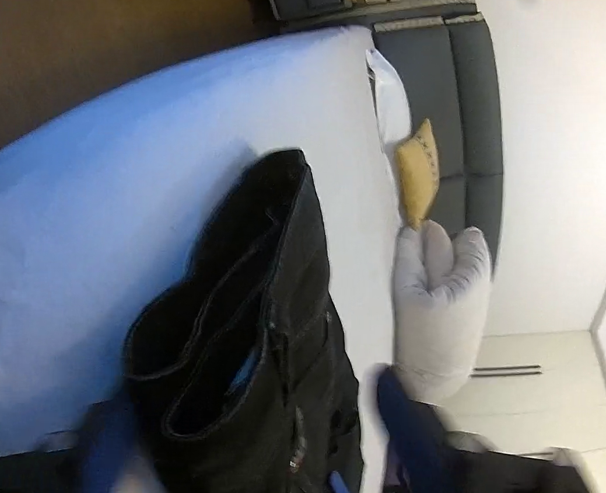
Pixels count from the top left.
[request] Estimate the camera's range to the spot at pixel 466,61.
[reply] About 155 cm.
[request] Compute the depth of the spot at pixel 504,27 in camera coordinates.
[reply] About 148 cm.
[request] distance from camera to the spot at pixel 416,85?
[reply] The camera is 165 cm from the spot at pixel 416,85.
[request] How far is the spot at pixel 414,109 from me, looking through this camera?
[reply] It's 171 cm away.
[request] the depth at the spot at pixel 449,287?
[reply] Roughly 130 cm from the viewpoint.
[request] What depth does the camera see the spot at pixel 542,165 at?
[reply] Depth: 183 cm.
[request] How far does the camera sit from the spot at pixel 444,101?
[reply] Close to 168 cm.
